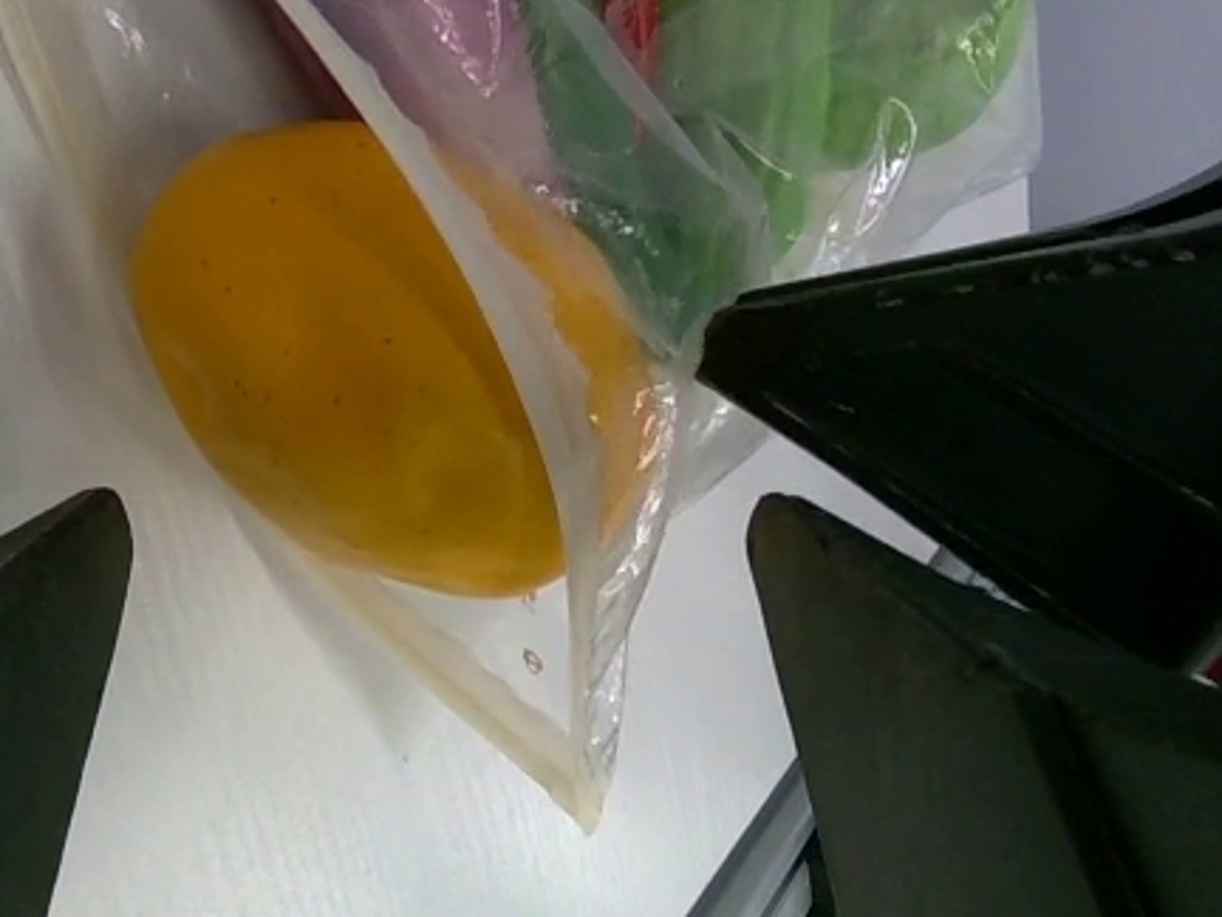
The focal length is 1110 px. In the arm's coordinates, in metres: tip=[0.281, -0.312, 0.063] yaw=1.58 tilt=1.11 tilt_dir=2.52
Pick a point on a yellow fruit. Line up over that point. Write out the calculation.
Yellow fruit: at (315, 329)
Where the gripper would land: (385, 516)
Offset right in the image ~ -0.010 m
Offset up in the image ~ 0.026 m
Image right, in the arm's axes = (cos(yaw), sin(yaw)) = (cos(1.58), sin(1.58)) = (-0.009, 1.000)
Image up, in the arm's axes = (-sin(yaw), cos(yaw)) = (-1.000, -0.009)
Move = offset right * image right + offset up * image up = -0.010 * (-0.009, 1.000) + 0.026 * (-1.000, -0.009) = (-0.026, -0.010) m
New position = tip + move = (0.281, -0.312) + (-0.026, -0.010) = (0.255, -0.322) m
Length of the move = sqrt((-0.026)**2 + (-0.010)**2) = 0.028 m
Lined up before the move (within 0.02 m)? 0.028 >= 0.02, so no
